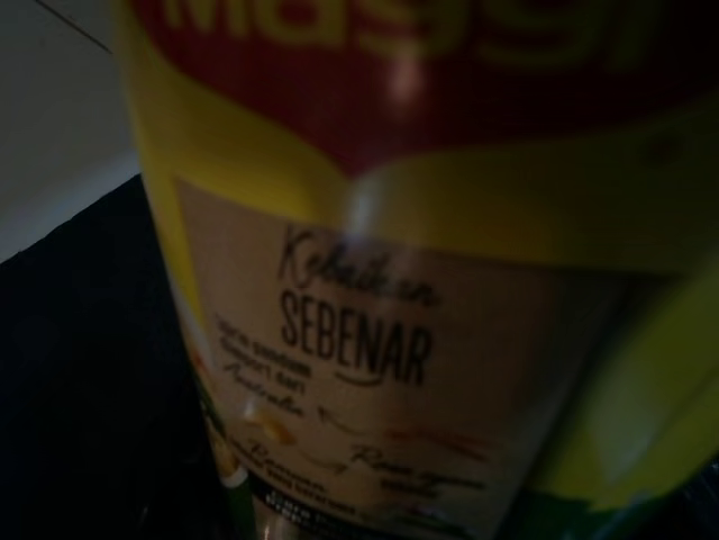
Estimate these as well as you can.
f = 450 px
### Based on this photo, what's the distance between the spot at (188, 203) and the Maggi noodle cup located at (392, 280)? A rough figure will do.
Between the spot at (188, 203) and the Maggi noodle cup located at (392, 280), the distance is 1 inch.

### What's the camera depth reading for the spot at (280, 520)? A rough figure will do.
Judging by eye, the spot at (280, 520) is 3 inches from the camera.

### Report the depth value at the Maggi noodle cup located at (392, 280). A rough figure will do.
The image puts the Maggi noodle cup located at (392, 280) at a depth of 2 inches.

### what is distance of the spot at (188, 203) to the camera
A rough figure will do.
In camera coordinates, the spot at (188, 203) has a depth of 2 inches.

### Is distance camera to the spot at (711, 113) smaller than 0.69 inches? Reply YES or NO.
NO

